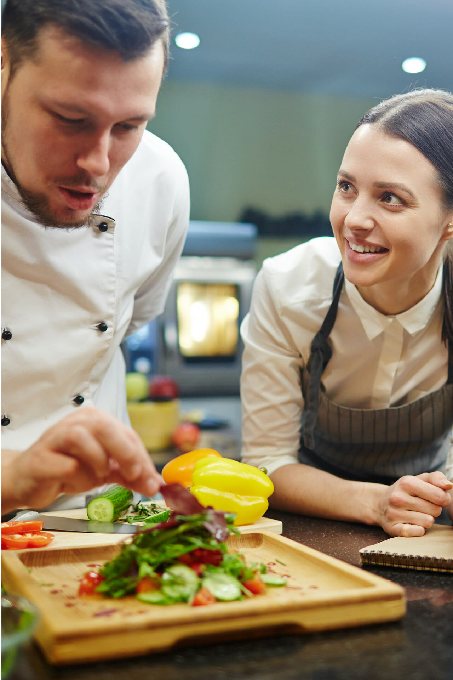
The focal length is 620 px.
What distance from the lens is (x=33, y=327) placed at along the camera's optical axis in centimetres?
110

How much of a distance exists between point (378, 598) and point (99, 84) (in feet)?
2.34

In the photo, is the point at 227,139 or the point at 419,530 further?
the point at 227,139

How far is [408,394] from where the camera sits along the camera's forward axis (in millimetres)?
1392

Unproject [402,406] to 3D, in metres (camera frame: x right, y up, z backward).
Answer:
(0.38, -0.14, -1.33)

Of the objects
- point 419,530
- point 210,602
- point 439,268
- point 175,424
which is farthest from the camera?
point 175,424

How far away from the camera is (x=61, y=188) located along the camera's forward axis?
0.89 metres

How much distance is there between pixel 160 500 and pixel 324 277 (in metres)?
0.61

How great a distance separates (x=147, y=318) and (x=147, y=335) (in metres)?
1.62

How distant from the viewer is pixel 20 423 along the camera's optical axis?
113 cm

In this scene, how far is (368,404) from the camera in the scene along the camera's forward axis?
55.4 inches

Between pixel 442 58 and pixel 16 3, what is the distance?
82.1 inches

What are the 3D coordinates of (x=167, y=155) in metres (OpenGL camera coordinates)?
(-0.13, 0.41, -1.39)

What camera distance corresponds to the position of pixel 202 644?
639mm

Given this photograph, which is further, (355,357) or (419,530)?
(355,357)

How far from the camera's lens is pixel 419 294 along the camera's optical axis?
1365mm

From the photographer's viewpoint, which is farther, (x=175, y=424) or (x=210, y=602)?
(x=175, y=424)

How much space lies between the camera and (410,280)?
1.33 meters

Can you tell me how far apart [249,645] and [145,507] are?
1.73ft

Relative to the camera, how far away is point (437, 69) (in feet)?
8.12

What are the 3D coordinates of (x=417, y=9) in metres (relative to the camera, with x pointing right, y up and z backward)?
(0.82, 1.42, -2.69)

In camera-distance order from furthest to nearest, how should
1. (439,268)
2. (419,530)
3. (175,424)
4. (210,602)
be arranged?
(175,424) → (439,268) → (419,530) → (210,602)

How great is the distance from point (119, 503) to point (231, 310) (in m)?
2.31
